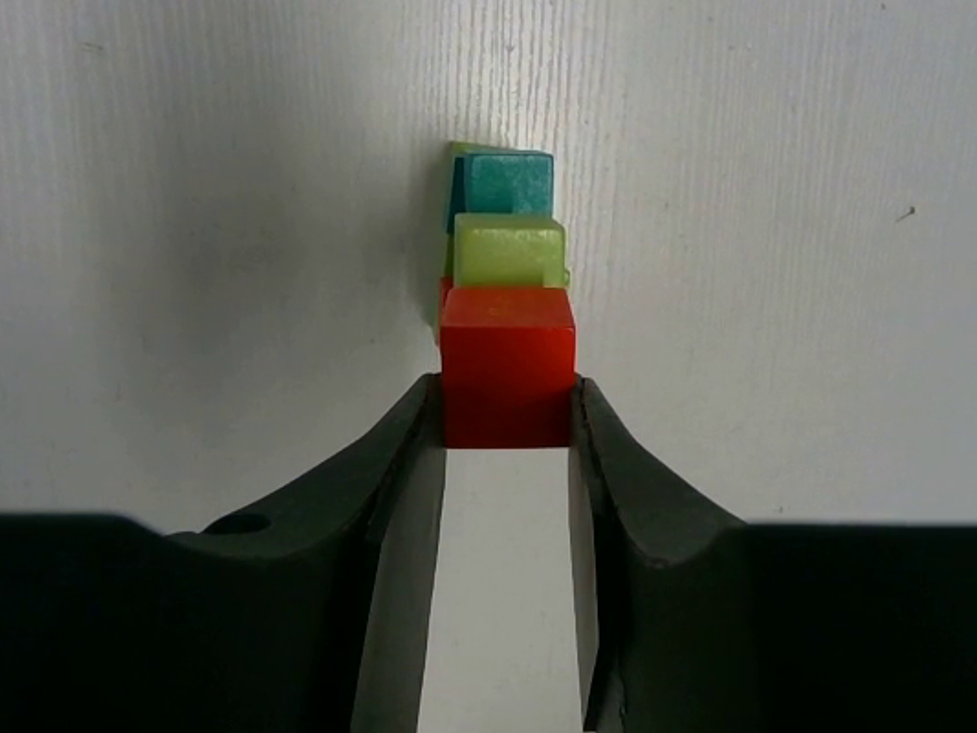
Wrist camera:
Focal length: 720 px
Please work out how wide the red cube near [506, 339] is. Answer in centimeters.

Roughly 2.5 centimeters

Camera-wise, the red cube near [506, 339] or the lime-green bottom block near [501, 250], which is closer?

The red cube

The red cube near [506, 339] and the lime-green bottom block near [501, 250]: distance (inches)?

Roughly 1.3 inches

